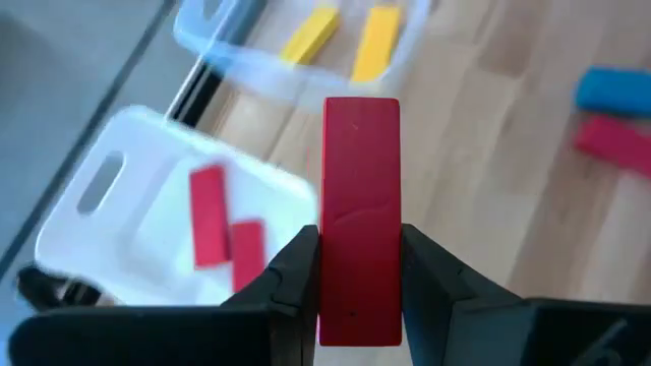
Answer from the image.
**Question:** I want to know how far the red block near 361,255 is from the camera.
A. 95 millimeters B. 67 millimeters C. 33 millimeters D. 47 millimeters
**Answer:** A

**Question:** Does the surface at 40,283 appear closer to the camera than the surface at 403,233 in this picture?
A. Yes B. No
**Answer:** B

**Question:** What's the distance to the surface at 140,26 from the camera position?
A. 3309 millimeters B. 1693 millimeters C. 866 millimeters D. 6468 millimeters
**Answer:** B

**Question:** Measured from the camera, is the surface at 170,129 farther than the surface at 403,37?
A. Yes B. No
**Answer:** B

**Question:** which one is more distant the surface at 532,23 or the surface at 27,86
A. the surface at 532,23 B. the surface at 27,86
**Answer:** B

